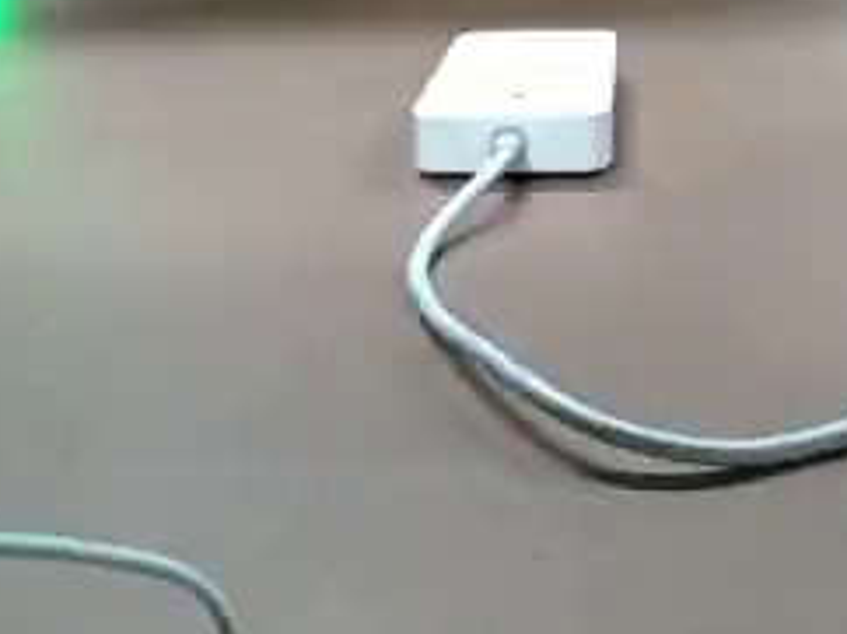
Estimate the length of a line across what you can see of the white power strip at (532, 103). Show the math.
True size ≈ 8.7 cm
Edge pixels: (418, 103), (614, 103)
Size in the image = 614 - 418 = 196 px
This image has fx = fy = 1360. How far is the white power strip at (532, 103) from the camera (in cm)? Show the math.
Depth = focal length × true size / size in the image = 1360 × 8.7 / 196 = 60.4 cm
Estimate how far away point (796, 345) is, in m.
0.434
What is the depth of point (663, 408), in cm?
39.6
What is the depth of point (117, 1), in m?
1.014
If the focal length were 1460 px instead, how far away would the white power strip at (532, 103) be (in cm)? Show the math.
Depth = focal length × true size / size in the image = 1460 × 8.7 / 196 = 64.8 cm
